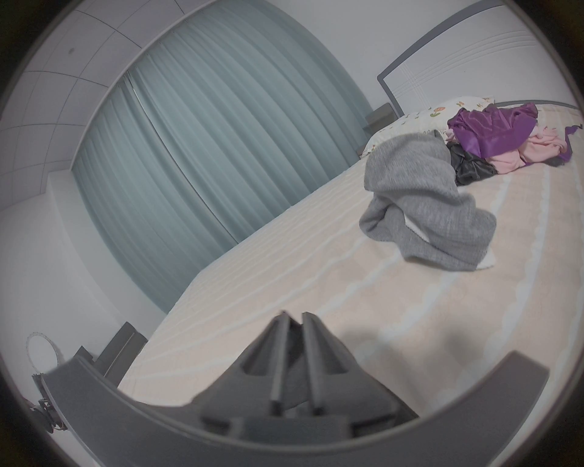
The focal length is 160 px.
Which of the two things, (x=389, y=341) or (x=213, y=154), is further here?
(x=213, y=154)

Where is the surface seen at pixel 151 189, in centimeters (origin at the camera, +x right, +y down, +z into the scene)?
(-133.6, -41.9, 116.9)

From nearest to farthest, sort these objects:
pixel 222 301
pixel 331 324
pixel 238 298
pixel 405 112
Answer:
pixel 331 324, pixel 238 298, pixel 222 301, pixel 405 112

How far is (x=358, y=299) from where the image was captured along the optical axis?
16.9 cm

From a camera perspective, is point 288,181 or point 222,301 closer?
point 222,301

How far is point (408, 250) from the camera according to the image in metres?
0.150

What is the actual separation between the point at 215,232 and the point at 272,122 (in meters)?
1.047

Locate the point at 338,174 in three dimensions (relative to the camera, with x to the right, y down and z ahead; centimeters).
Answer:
(39.0, -49.6, 124.4)

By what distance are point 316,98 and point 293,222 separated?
1.157 m

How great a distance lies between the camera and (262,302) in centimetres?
28.4

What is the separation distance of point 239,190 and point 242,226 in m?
0.308

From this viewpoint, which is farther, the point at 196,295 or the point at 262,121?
the point at 262,121

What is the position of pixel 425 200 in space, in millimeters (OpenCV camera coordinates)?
(141, -34, 132)

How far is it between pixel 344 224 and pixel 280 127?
3.713 feet

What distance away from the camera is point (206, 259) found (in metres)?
1.425

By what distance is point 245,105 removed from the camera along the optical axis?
1019mm

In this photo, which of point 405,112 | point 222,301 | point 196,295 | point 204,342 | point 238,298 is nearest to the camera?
point 204,342

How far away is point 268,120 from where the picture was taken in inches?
42.30

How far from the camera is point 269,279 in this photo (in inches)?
13.77

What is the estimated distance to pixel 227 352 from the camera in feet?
0.695

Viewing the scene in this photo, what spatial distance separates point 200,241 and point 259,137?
1.063 m

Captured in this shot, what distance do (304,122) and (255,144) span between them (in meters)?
0.428

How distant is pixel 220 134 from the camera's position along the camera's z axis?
3.545 feet
